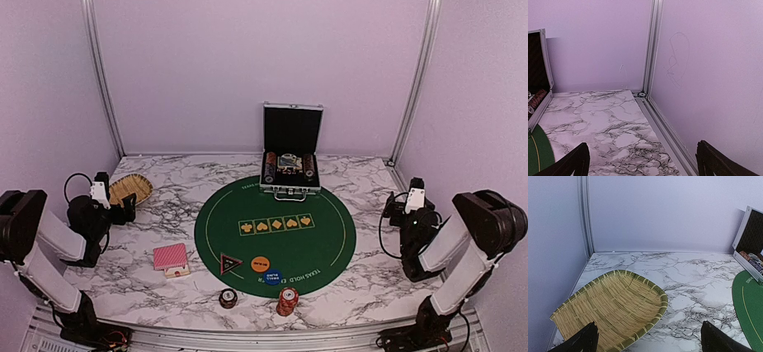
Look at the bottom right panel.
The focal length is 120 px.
As seen in the photo, which lies farther from the camera: the straw basket at [612, 304] or point [691, 183]?
[1] point [691, 183]
[2] the straw basket at [612, 304]
1
As seen in the photo, which lies farther from the camera: point [685, 300] or point [662, 235]?
[1] point [685, 300]
[2] point [662, 235]
2
As seen in the photo, which lies farther from the camera: point [735, 302] or point [716, 243]?
[1] point [735, 302]
[2] point [716, 243]
2
